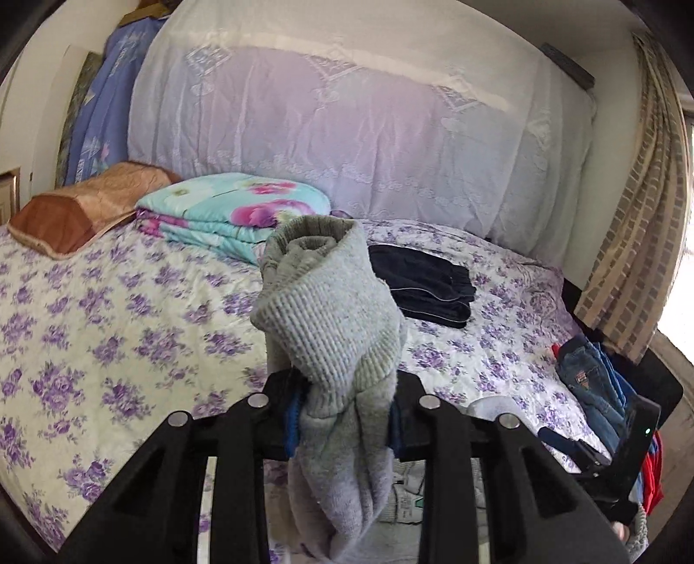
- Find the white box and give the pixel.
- not in the image
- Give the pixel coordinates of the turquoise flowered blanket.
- 226,213
